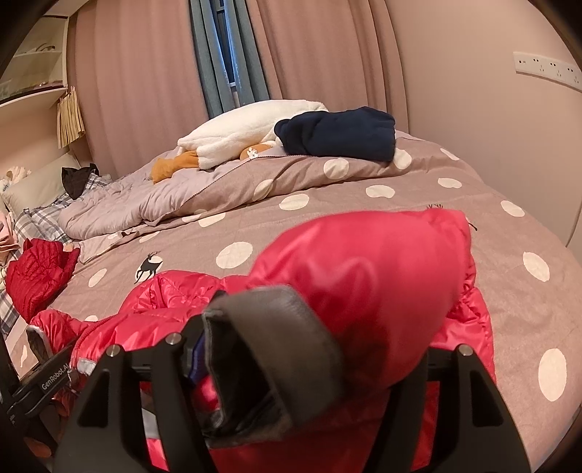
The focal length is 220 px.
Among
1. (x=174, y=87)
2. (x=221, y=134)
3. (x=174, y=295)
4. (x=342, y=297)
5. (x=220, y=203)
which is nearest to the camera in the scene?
(x=342, y=297)

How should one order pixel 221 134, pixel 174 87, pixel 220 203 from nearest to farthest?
1. pixel 220 203
2. pixel 221 134
3. pixel 174 87

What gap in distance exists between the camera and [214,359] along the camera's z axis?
0.204 ft

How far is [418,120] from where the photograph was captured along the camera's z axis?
3.569 ft

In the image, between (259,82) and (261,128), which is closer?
(261,128)

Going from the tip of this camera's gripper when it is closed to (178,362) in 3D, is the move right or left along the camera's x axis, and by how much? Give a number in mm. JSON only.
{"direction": "left", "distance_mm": 43}

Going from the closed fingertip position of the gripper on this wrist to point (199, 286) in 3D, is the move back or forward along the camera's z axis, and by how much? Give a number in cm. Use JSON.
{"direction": "forward", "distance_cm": 6.7}

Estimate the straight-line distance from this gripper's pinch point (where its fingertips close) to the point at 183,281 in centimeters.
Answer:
13.1

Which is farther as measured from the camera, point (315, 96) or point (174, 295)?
point (315, 96)

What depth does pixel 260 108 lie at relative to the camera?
2.166 feet

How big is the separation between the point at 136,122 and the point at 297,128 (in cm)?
123.2

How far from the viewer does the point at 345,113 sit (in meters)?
0.538

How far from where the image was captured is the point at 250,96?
1.059m

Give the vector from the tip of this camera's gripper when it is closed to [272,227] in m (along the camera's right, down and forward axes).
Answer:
(-0.038, -0.055, 0.285)

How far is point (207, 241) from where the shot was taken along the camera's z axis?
1.382 feet

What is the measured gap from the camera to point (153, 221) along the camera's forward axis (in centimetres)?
53.5

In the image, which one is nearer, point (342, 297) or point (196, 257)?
point (342, 297)

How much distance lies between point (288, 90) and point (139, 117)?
95.6cm

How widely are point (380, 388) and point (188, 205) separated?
0.549m

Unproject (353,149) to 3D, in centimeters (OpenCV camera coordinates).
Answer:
(15.0, -22.0, 51.1)

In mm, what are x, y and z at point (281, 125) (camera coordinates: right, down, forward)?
(-30, -297, 535)

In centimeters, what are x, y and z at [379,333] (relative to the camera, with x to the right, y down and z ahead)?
(2.5, 2.8, 5.7)

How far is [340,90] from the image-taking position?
107.2 centimetres

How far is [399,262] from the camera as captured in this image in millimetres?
61

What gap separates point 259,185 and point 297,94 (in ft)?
2.965

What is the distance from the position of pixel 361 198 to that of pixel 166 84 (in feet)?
4.394

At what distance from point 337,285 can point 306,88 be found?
1.316 meters
